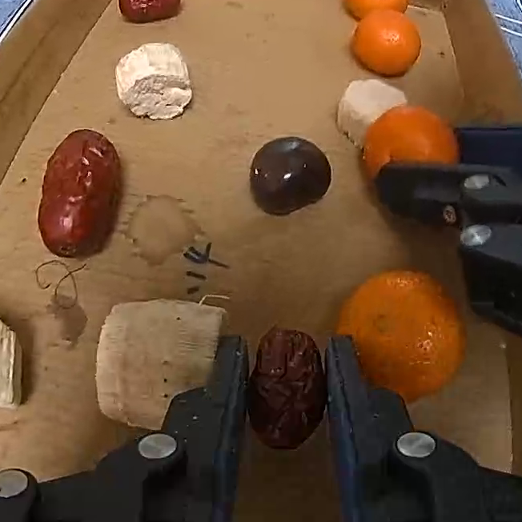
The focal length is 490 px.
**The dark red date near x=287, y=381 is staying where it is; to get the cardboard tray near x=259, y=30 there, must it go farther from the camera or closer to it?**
closer

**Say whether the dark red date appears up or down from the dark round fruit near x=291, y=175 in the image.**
down

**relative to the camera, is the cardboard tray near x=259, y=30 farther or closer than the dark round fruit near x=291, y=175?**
farther

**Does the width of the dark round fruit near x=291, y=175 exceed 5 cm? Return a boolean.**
False

